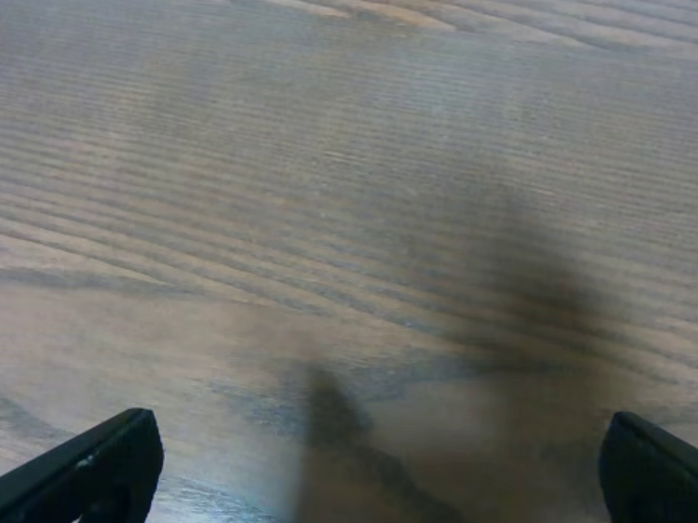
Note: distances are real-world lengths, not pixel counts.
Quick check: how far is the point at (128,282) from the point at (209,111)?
The vector from the point at (128,282) to the point at (209,111) has a length of 97 millimetres.
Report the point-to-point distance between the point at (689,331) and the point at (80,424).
distance from the point at (689,331) to the point at (80,424) is roughly 232 millimetres
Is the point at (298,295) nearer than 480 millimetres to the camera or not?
yep
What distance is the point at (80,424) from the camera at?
In this image, the depth of the point at (80,424) is roughly 179 millimetres.
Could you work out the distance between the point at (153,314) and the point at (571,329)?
The point at (153,314) and the point at (571,329) are 165 millimetres apart.
